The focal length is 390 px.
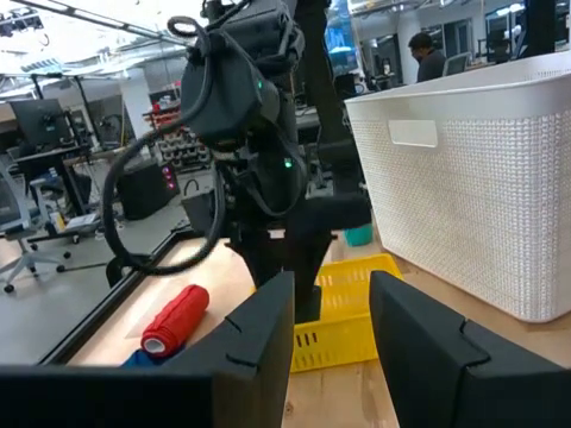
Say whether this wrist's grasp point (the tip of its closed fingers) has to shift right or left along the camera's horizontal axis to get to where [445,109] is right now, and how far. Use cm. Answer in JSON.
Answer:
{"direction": "right", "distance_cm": 11.7}

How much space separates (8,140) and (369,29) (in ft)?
14.083

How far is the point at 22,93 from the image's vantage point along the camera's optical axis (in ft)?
16.530

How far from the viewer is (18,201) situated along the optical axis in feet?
9.350

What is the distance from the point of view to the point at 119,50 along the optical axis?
509.2 cm

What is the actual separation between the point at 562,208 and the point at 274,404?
306 mm

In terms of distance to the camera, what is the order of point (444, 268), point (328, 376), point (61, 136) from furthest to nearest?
point (61, 136) → point (444, 268) → point (328, 376)

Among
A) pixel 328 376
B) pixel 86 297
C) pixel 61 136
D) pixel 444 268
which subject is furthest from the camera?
pixel 61 136

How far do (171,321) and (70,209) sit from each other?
4.474 metres

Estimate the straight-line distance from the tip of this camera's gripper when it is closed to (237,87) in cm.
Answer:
19.8

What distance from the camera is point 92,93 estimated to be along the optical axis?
473.6cm

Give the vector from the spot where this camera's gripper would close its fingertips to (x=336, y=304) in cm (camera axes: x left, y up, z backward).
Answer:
(-4.3, -8.1, -31.8)

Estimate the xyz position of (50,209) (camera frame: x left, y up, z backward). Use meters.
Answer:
(2.476, 0.042, -4.121)

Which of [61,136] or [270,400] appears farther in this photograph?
[61,136]

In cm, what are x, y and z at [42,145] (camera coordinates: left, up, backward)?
(240.1, 67.5, -386.5)

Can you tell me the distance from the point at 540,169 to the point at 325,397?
244mm

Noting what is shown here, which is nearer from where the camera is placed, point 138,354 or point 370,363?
point 370,363

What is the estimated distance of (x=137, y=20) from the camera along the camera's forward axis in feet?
16.315

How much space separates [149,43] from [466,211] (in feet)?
18.459

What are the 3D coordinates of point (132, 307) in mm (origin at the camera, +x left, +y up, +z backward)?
(230, -141, -586)

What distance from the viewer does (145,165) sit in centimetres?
456.5

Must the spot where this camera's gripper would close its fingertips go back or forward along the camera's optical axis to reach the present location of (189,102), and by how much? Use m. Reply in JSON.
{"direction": "forward", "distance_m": 0.168}

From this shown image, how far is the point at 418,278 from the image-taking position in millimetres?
436

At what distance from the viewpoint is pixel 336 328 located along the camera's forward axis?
329mm

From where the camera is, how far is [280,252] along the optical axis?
33.0cm

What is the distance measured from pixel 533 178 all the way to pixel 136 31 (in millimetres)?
5630

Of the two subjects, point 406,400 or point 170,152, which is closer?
point 406,400
